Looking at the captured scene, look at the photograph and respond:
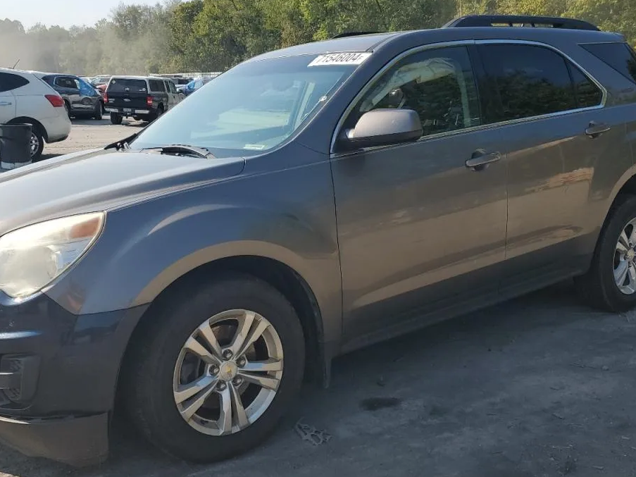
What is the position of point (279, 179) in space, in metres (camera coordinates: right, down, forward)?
(-0.17, -0.27, 3.45)

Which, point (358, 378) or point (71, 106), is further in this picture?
point (71, 106)

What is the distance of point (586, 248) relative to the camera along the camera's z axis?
5005mm

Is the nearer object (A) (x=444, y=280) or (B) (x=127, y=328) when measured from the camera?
(B) (x=127, y=328)

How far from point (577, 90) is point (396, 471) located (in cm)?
291

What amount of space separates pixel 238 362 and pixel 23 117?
12.5m

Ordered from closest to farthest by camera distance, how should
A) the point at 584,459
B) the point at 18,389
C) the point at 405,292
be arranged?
the point at 18,389
the point at 584,459
the point at 405,292

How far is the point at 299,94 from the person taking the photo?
13.1 feet

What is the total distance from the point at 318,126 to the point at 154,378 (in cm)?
143

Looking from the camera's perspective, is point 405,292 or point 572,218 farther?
point 572,218

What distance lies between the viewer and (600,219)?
5.03 m

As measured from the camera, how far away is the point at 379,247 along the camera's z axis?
12.3ft

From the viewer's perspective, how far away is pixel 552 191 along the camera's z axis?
464cm

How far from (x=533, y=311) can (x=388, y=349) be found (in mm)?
1295

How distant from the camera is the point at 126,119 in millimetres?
29937

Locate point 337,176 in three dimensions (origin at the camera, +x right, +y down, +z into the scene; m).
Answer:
(0.09, -0.29, 3.61)

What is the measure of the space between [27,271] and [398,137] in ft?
5.71

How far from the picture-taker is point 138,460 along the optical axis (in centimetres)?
332

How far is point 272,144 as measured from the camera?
3.65 meters

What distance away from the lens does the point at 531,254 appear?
4.60m

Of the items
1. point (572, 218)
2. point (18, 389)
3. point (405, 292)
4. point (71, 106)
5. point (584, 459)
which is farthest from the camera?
point (71, 106)

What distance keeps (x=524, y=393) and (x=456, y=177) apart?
118 cm

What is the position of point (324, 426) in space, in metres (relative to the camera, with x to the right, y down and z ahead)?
(0.03, 0.90, 3.66)
